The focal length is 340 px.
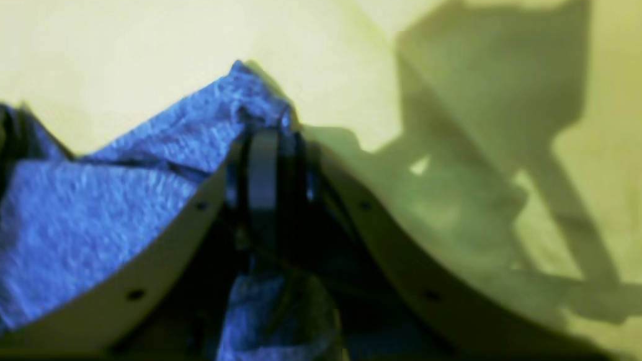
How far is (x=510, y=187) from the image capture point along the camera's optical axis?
128mm

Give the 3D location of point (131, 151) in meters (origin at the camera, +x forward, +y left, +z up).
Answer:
(0.135, 0.078, 0.012)

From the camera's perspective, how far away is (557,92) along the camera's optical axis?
12.2 centimetres

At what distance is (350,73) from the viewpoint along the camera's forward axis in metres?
0.13

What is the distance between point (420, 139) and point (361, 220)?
0.201 feet

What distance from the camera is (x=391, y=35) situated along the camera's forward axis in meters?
0.13

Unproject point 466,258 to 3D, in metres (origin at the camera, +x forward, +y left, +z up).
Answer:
(0.133, -0.055, -0.030)

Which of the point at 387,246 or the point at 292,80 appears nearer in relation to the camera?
the point at 387,246

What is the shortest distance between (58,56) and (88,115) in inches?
1.24

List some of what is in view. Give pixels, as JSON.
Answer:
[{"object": "cloth", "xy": [240, 121]}]

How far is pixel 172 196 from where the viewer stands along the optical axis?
0.13m

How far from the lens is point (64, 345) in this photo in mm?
46

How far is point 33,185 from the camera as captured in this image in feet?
0.46

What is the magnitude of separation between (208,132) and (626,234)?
0.505ft

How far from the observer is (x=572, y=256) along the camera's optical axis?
0.13m

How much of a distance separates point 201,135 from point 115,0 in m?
0.08

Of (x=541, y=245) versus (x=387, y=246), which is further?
(x=541, y=245)
